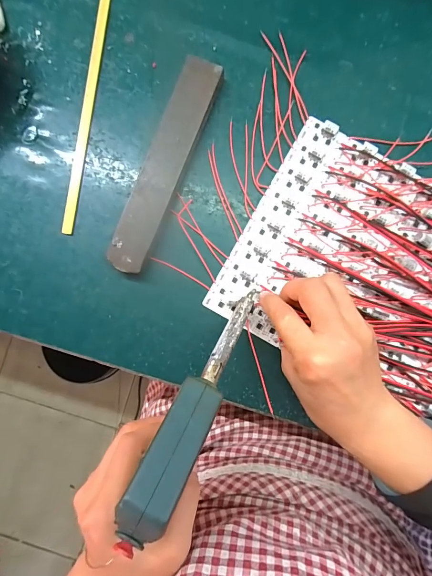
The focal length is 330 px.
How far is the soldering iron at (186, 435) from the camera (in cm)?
22.2
